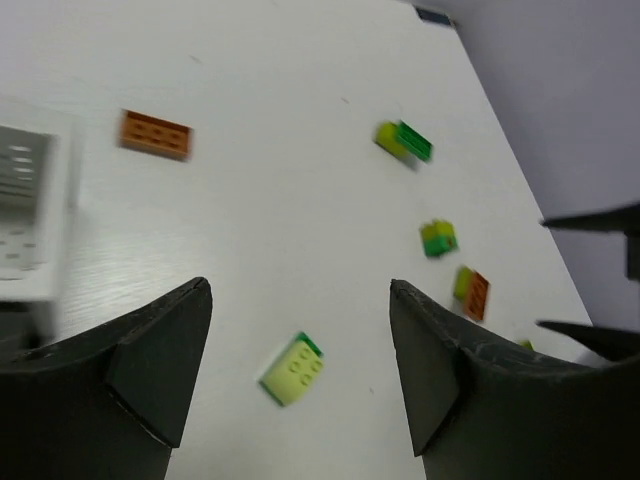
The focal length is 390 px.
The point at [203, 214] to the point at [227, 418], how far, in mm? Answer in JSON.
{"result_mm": 187}
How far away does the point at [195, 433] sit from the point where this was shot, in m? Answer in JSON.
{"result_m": 0.317}
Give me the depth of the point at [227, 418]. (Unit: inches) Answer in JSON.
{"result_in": 13.1}
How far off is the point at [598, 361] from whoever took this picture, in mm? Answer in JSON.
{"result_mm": 684}
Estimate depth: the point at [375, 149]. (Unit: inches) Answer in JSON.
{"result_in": 21.4}
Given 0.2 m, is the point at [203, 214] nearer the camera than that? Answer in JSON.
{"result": false}
